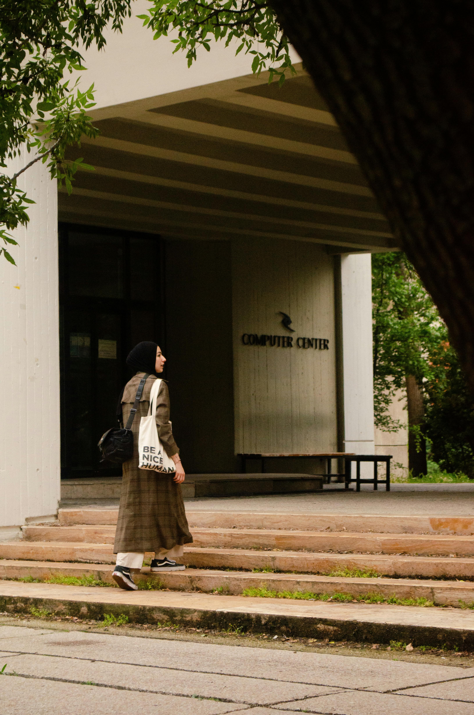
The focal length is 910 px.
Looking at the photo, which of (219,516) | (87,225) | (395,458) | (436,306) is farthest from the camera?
(395,458)

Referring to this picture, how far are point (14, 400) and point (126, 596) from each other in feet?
12.0

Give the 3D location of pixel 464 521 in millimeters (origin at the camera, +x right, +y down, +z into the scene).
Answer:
(1967, 1414, 7879)

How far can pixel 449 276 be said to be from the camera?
1.67 meters

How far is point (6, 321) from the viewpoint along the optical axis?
34.0 feet

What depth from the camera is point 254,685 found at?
4.91m

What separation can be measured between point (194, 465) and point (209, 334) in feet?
8.53

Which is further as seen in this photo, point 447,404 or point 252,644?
point 447,404

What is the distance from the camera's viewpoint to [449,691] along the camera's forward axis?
4.66m

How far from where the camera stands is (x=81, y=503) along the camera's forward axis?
1204 centimetres

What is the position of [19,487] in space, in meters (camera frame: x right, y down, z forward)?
(-2.47, 1.47, 10.35)

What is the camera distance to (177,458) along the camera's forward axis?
7707mm

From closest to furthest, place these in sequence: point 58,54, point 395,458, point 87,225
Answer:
point 58,54 → point 87,225 → point 395,458

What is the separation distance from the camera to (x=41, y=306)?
35.3 ft

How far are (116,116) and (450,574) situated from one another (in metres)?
6.63

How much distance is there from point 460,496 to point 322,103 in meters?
5.56

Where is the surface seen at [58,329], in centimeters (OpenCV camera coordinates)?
(-230, -36, 1175)

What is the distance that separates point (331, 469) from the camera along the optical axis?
1906 centimetres

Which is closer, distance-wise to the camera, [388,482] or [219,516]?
[219,516]

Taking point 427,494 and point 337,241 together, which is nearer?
point 427,494

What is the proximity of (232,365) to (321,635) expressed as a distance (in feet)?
38.4

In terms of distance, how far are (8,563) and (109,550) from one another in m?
1.17

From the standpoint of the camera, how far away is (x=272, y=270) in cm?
1842
